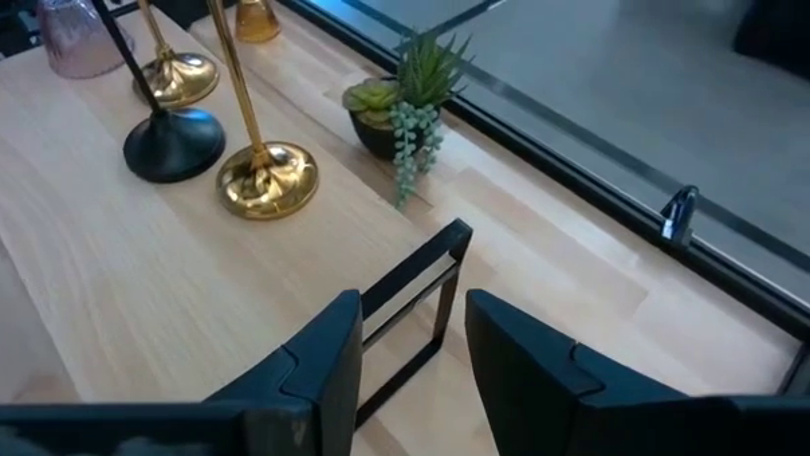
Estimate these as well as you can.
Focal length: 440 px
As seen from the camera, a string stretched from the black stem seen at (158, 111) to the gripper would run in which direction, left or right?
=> right
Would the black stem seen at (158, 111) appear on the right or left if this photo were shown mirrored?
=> right
